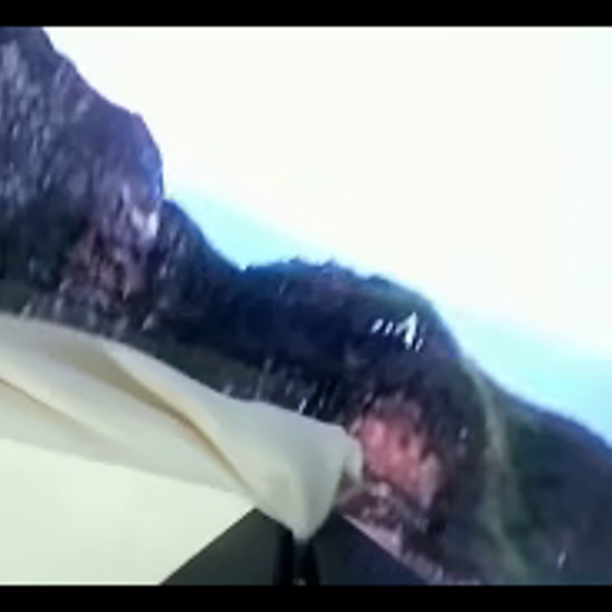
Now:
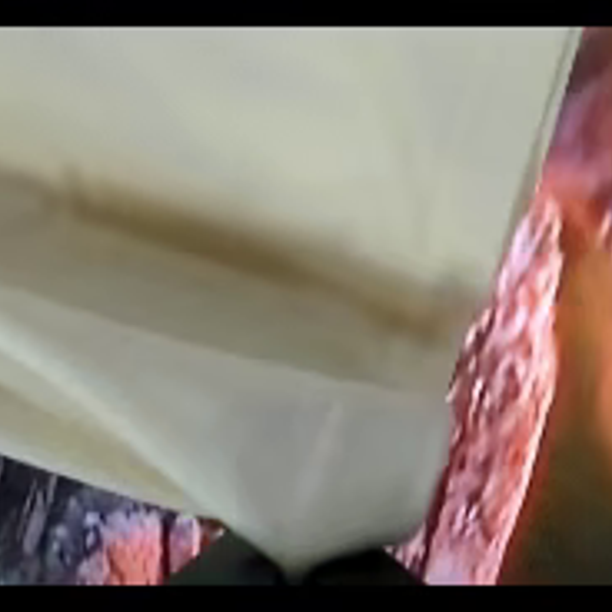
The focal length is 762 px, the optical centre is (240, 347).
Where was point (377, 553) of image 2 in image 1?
on the gripper
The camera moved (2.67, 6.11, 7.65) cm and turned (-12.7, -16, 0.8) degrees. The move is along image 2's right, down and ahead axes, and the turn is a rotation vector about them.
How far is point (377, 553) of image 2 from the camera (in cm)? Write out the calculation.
Match in image 1: it moves with the camera, so can't triangulate
Depth ≈ 12.5 cm
